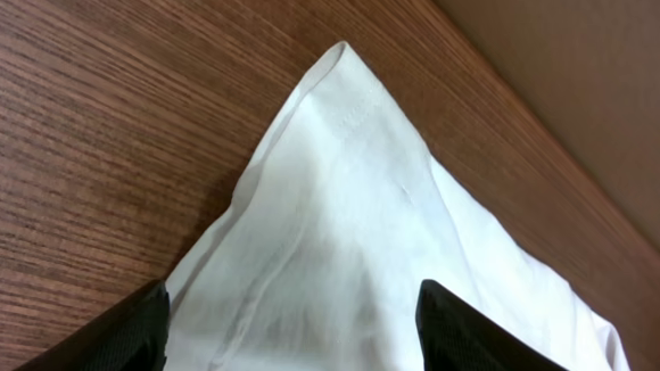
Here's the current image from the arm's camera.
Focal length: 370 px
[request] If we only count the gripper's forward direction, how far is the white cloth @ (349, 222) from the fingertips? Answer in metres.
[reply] 0.060
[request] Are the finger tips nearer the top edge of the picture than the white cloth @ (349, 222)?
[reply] no
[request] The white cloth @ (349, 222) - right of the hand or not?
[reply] yes
